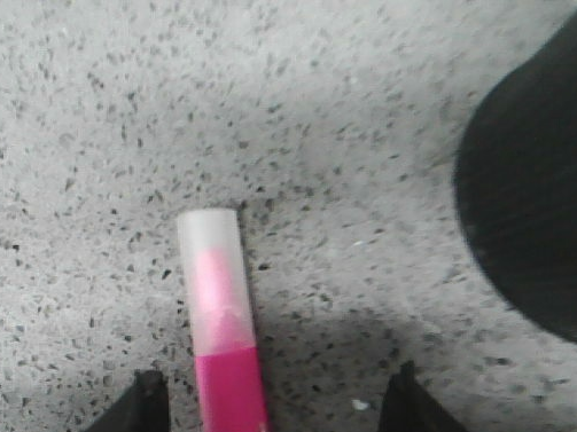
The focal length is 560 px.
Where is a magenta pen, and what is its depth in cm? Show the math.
Pixel: (234, 414)
Opposite edges: (197, 386), (261, 376)
Span in the image = sqrt((261 - 197)**2 + (386 - 376)**2) = 65 px
True span ~ 1.5 cm
Depth = focal length * true span / span in the image = 560 * 1.5 / 65 = 12.9 cm
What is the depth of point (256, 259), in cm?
14.7
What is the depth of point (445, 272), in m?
0.145
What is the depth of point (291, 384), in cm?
14.3
